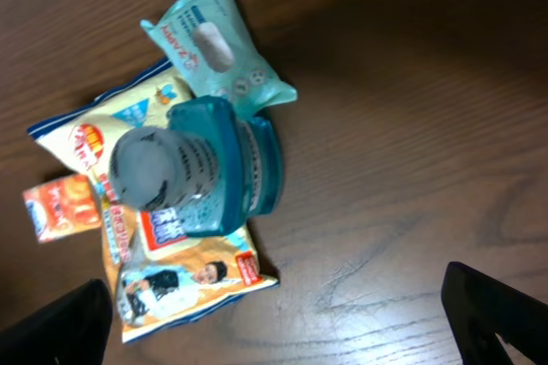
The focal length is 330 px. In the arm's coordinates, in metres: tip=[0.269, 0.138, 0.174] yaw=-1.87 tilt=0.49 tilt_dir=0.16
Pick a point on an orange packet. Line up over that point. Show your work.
Orange packet: at (59, 202)
Spot straight below the gripper: (318, 224)
Gap right in the image ≈ -0.231 m
Gap up in the image ≈ 0.016 m
Image right, in the arm's axes = (cos(yaw), sin(yaw)) = (cos(-1.87), sin(-1.87)) = (-0.295, -0.956)
Image up, in the arm's axes = (-sin(yaw), cos(yaw)) = (0.956, -0.295)
Move = gap right × image right + gap up × image up = -0.231 × (-0.295, -0.956) + 0.016 × (0.956, -0.295) = (0.083, 0.216) m
New position = tip + move = (0.269, 0.138) + (0.083, 0.216) = (0.352, 0.354) m
Length of the move = √(0.083² + 0.216²) = 0.231 m
Already lined up (within 0.02 m)? 0.231 ≥ 0.02, so no
